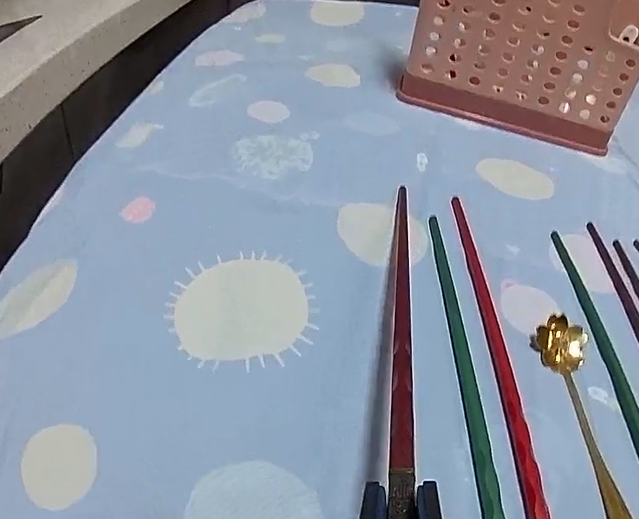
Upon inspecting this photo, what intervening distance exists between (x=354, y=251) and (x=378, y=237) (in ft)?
0.06

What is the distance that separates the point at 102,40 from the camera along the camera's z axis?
38.0 cm

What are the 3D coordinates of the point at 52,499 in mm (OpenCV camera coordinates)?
(-102, 80, 150)

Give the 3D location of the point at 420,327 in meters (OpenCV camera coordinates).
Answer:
(0.045, 0.030, 0.217)

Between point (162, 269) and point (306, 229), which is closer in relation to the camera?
point (162, 269)

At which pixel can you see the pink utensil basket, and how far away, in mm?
[522, 58], 338 mm

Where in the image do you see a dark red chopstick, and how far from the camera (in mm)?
(400, 359), 191 mm

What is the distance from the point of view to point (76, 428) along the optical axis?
0.563ft

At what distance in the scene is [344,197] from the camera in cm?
28.2

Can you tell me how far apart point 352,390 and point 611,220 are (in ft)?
0.74

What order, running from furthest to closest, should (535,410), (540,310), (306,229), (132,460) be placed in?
(306,229) → (540,310) → (535,410) → (132,460)

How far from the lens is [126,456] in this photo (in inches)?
6.51

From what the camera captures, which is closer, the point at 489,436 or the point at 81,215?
the point at 489,436

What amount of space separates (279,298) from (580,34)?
29.2 centimetres

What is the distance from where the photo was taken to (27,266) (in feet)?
0.77

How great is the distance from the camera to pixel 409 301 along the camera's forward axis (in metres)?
0.22

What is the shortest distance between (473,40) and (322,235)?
208 mm

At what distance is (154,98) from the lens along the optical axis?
0.37 meters

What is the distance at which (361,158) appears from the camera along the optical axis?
1.031 ft
